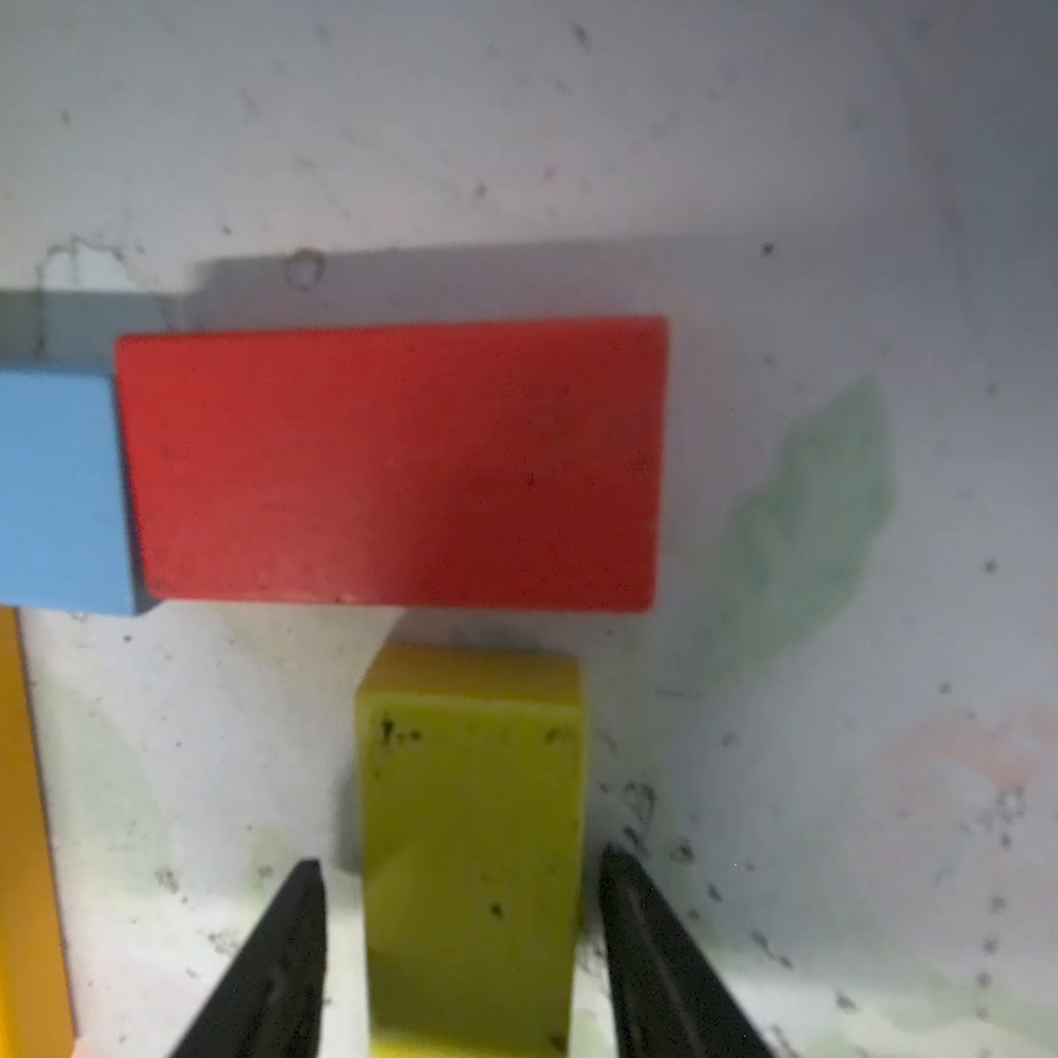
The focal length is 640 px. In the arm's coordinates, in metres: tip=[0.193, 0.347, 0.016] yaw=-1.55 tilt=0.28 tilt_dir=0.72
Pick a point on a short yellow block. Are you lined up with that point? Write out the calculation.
Short yellow block: pixel (473, 767)
Spot straight below the gripper: (448, 877)
Offset right in the picture ~ 0.004 m
Offset up in the picture ~ 0.024 m
Picture right, in the arm's axes = (cos(yaw), sin(yaw)) = (cos(-1.55), sin(-1.55)) = (0.021, -1.000)
Picture up, in the arm's axes = (-sin(yaw), cos(yaw)) = (1.000, 0.021)
Move = offset right * picture right + offset up * picture up = 0.004 * (0.021, -1.000) + 0.024 * (1.000, 0.021) = (0.024, -0.003) m
New position = tip + move = (0.193, 0.347) + (0.024, -0.003) = (0.217, 0.344) m
Length of the move = sqrt(0.024**2 + (-0.003)**2) = 0.024 m
Lined up (within 0.02 m)? 0.024 >= 0.02, so no
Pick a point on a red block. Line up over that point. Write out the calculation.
Red block: pixel (398, 465)
Spot straight below the gripper: (448, 877)
Offset right in the picture ~ -0.004 m
Offset up in the picture ~ 0.060 m
Picture right, in the arm's axes = (cos(yaw), sin(yaw)) = (cos(-1.55), sin(-1.55)) = (0.021, -1.000)
Picture up, in the arm's axes = (-sin(yaw), cos(yaw)) = (1.000, 0.021)
Move = offset right * picture right + offset up * picture up = -0.004 * (0.021, -1.000) + 0.060 * (1.000, 0.021) = (0.060, 0.005) m
New position = tip + move = (0.193, 0.347) + (0.060, 0.005) = (0.253, 0.352) m
Length of the move = sqrt(0.060**2 + 0.005**2) = 0.060 m
Lined up before moving (within 0.02 m)? 0.060 >= 0.02, so no
